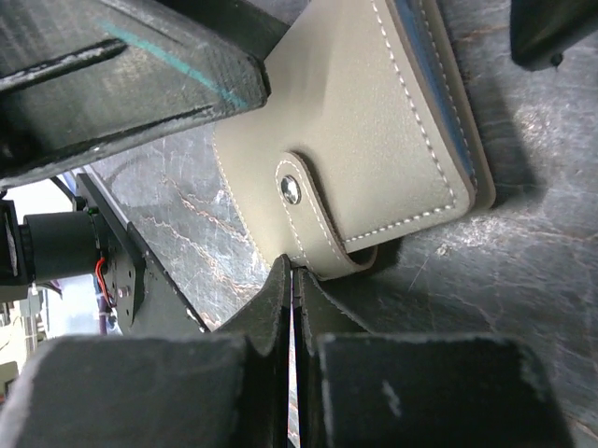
Along the viewing direction, how far away is the spot at [510, 105] (inches)? A rough figure will do. Digits only.

4

Where along the depth axis is the spot at [82, 243], counting from the camera (inches)? A rough figure will do. Digits only.

13

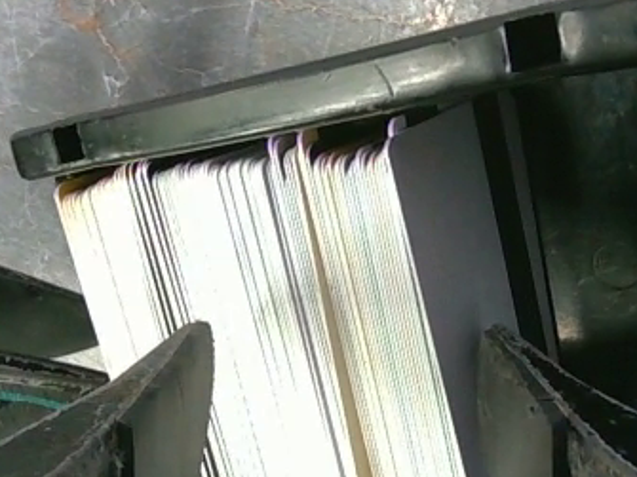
Along the viewing direction, how far away is the spot at [308, 318] (inches)? A rough figure will do. Digits only.

6

Where along the depth axis is the spot at [396, 363], counting from the camera (inches)? A rough figure will do. Digits only.

6

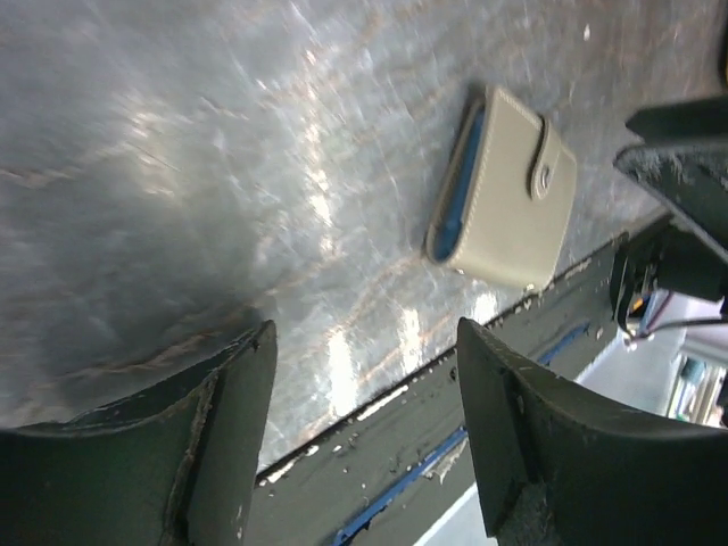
Along the viewing direction, how far away is the spot at [275, 485] (inches)? A rough figure will do. Digits only.

7

Where along the depth axis is the spot at [629, 182], counting from the camera (inches)? A rough figure will do. Digits only.

14

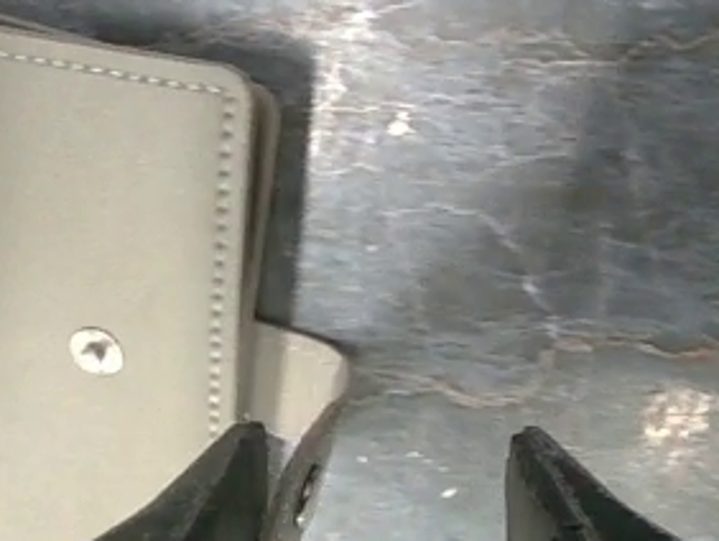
Along the viewing direction, how far away is the spot at [286, 126] (inches)? A rough figure will do. Digits only.

6

Where along the depth axis is the spot at [144, 455], counting from the camera (inches)? A rough figure will do. Digits only.

7

